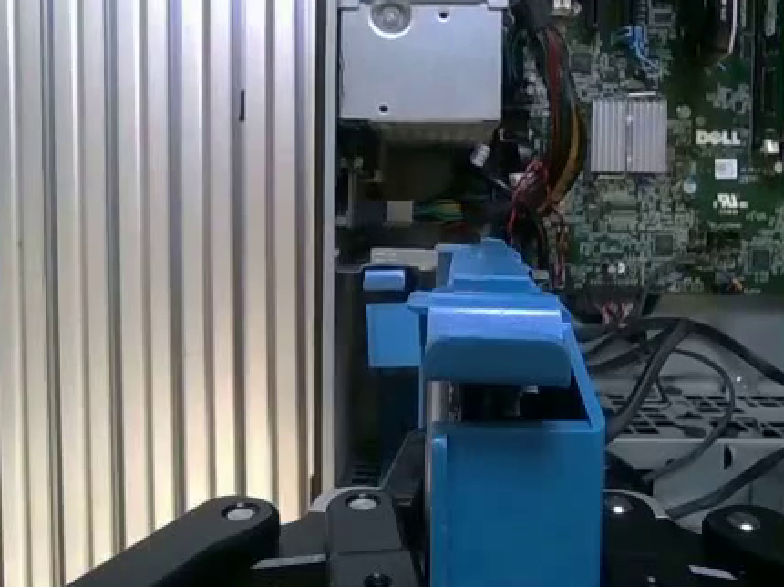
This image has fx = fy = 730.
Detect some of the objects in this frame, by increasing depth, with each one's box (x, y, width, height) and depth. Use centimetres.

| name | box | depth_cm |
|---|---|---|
| silver ribbed metal panel | [589, 97, 78, 76] | 41.5 |
| black cable | [605, 321, 84, 124] | 42.8 |

